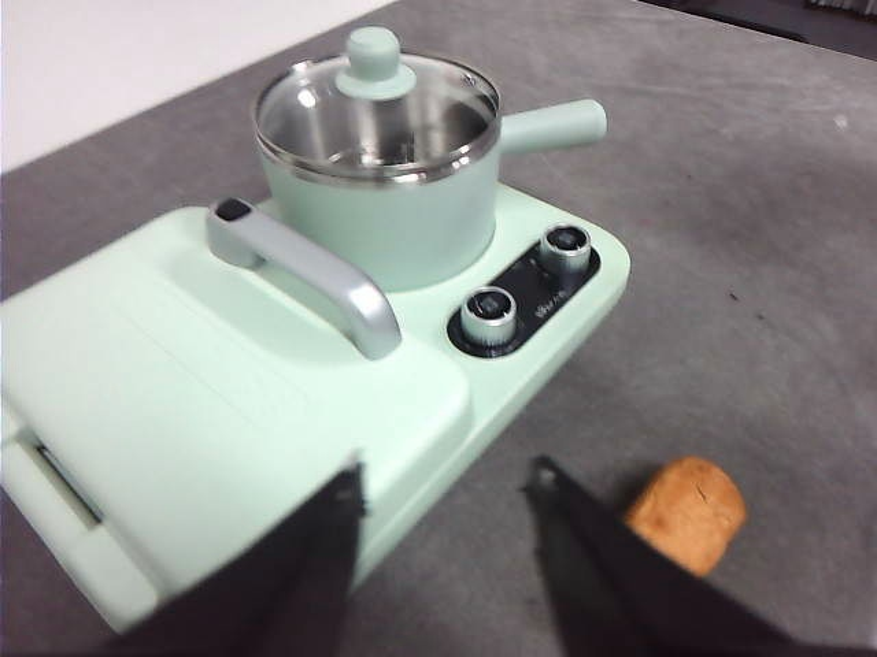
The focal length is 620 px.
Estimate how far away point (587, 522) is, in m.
0.092
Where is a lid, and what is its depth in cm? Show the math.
Location: (376, 115)
Endpoints: (255, 106), (498, 106)
Span in the image = 498 - 255 = 243 px
Physical span: about 15.2 cm
Depth = focal length * physical span / span in the image = 620 * 15.2 / 243 = 38.8 cm
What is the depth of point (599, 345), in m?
0.450
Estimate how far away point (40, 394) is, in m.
0.321
